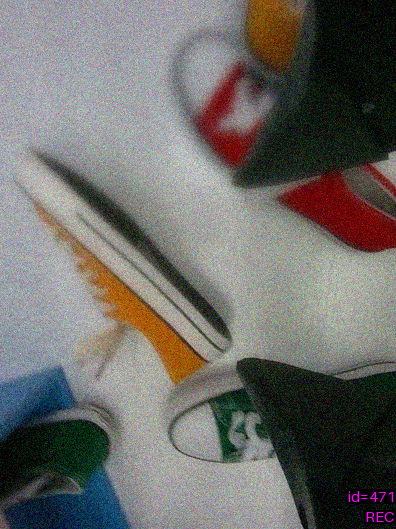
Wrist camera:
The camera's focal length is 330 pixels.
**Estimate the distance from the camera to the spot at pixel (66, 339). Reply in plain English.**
I'd estimate 353 millimetres.

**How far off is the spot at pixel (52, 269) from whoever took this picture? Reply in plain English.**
It's roughly 340 millimetres from the lens.

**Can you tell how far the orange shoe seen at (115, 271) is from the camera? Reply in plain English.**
The camera is 251 millimetres from the orange shoe seen at (115, 271).

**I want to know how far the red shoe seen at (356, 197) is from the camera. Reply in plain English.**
Maybe 258 millimetres.

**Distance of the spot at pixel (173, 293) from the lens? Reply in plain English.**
The camera is 263 millimetres from the spot at pixel (173, 293).

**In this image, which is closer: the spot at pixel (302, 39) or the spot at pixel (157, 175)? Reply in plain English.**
Should be the spot at pixel (302, 39).

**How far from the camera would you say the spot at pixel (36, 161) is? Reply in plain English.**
It's roughly 243 millimetres from the lens.

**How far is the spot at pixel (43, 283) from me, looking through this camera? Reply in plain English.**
Roughly 343 millimetres.

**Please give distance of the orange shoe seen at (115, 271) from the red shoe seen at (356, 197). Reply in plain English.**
Around 198 millimetres, point to point.

